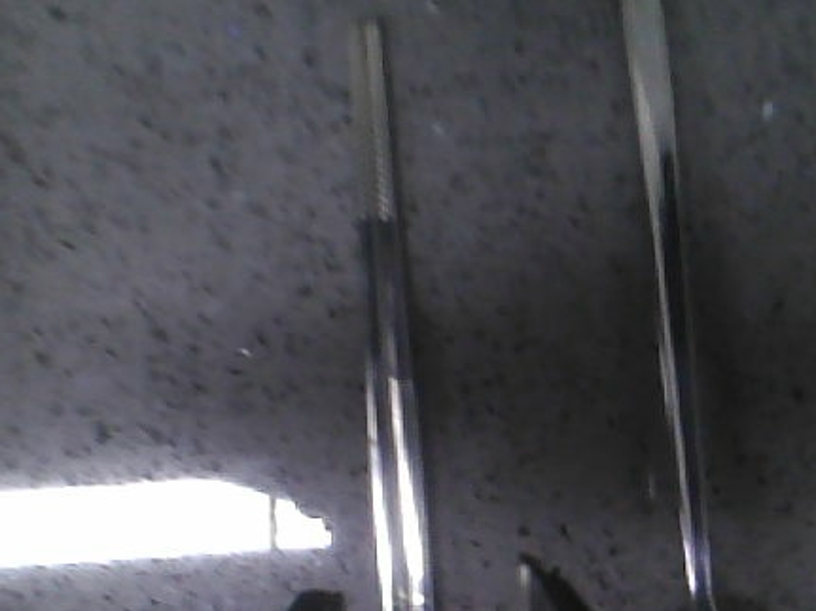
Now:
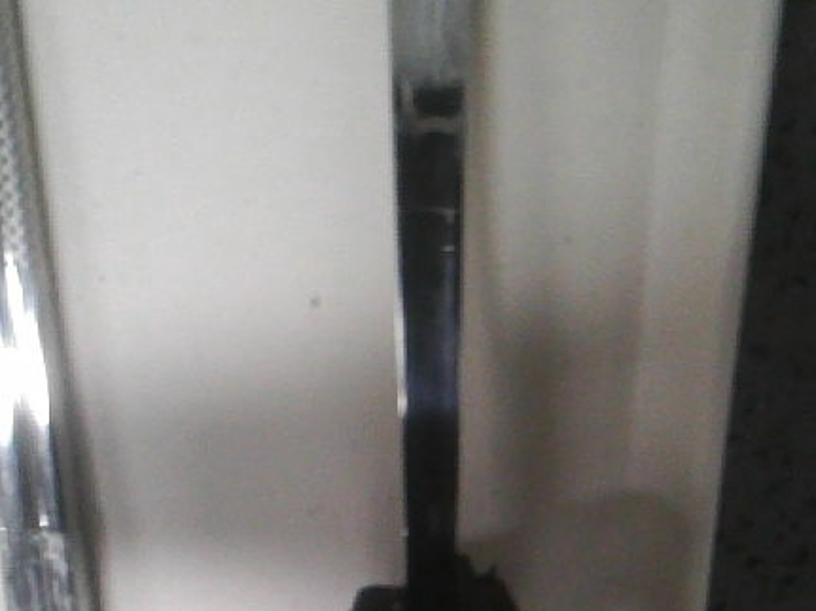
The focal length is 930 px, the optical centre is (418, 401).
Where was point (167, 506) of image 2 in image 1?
out of view
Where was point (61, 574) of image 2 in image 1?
out of view
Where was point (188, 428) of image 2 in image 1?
out of view
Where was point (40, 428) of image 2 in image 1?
out of view
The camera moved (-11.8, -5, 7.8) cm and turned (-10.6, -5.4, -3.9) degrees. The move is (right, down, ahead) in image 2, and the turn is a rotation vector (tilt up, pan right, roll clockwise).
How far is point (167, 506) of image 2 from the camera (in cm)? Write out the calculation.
Same point in image 1: out of view, so can't triangulate
Estimated depth ≈ 12.7 cm
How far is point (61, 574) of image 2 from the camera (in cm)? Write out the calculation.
Same point in image 1: out of view, so can't triangulate
Estimated depth ≈ 13.0 cm
